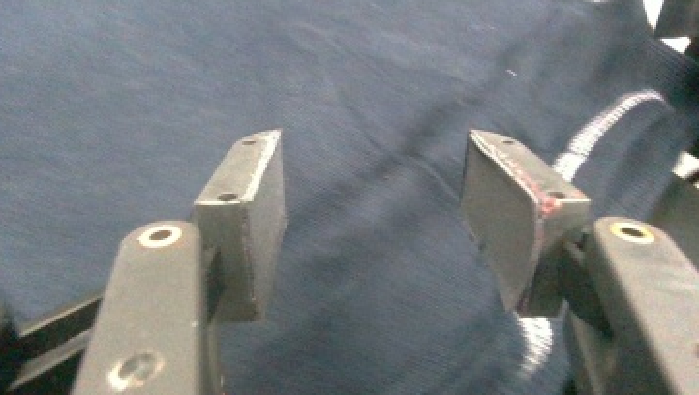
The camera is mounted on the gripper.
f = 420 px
Q1. Could you estimate how far the fabric located at (138, 86) is from the camera?
A1. About 19.0 centimeters.

Q2. Determine whether the spot at (651, 76) is positioned at a distance of less than 20 centimeters from the camera.
A2. Nope.

Q3. quick check: the spot at (572, 6) or the spot at (614, 287) closer to cam?
A3. The spot at (614, 287).

Q4. In terms of distance to the camera, which is greater: the spot at (461, 41) or the spot at (337, 99)?
A4. The spot at (461, 41).

Q5. Give me the depth of the spot at (213, 80).
A5. About 20.1 centimeters.

Q6. Quick check: how far is the spot at (651, 76) from the fabric located at (138, 86)?
A6. About 29.4 centimeters.

Q7. Let me know the depth of the spot at (353, 157).
A7. About 18.4 centimeters.

